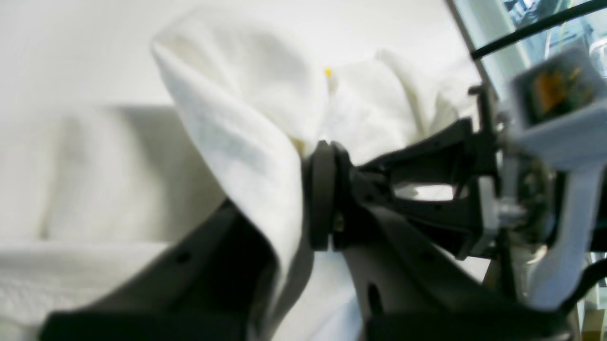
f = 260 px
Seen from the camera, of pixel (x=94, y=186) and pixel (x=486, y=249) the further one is pixel (x=486, y=249).
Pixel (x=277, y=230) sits 0.085 meters from the camera.
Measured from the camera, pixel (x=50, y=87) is 0.110 meters away.
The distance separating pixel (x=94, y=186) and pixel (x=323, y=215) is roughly 0.096 meters.
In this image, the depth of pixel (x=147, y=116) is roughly 0.126 meters.
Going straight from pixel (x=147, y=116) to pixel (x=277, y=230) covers 0.092 meters.
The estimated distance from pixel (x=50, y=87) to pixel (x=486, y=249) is 0.222 meters.
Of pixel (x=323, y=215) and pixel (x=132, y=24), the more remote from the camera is pixel (x=132, y=24).
